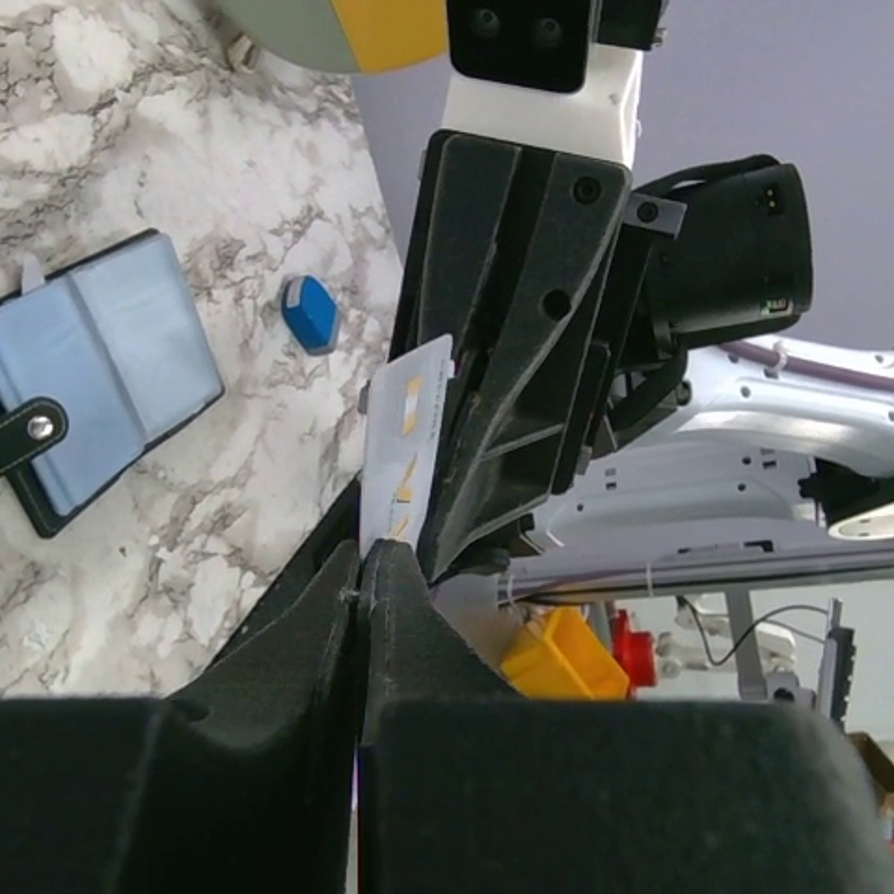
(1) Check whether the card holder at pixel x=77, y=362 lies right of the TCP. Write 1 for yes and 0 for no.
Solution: 0
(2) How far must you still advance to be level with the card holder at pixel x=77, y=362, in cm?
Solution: 20.2
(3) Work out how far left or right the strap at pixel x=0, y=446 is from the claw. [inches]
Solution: left: 6.2
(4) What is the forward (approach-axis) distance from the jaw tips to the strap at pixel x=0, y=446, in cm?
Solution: 13.5
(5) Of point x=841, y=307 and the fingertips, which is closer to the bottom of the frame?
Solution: the fingertips
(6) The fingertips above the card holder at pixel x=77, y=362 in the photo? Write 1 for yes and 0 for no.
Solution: 0
